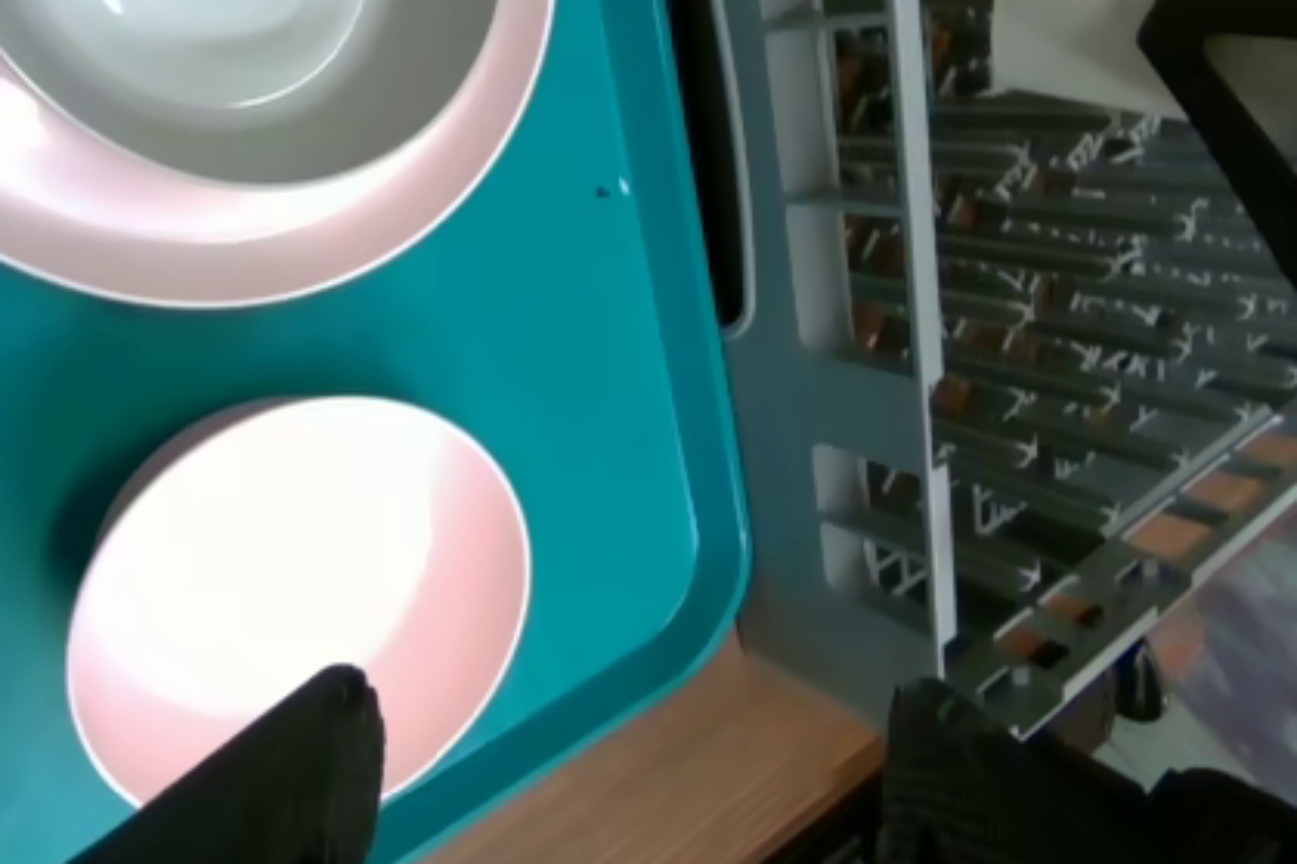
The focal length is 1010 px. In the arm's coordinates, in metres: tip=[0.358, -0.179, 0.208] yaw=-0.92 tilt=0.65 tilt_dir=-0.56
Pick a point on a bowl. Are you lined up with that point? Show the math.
Bowl: at (314, 543)
Spot straight below the gripper: (163, 327)
Offset right in the image ~ 0.035 m
Offset up in the image ~ -0.069 m
Image right, in the arm's axes = (cos(yaw), sin(yaw)) = (cos(-0.92), sin(-0.92)) = (0.606, -0.796)
Image up, in the arm's axes = (-sin(yaw), cos(yaw)) = (0.796, 0.606)
Move = offset right * image right + offset up * image up = 0.035 * (0.606, -0.796) + (-0.069) * (0.796, 0.606) = (-0.034, -0.070) m
Goal = tip + move = (0.358, -0.179) + (-0.034, -0.070) = (0.324, -0.249) m
Distance to move = sqrt((-0.034)**2 + (-0.070)**2) = 0.078 m
Lined up (within 0.02 m)? 0.078 >= 0.02, so no
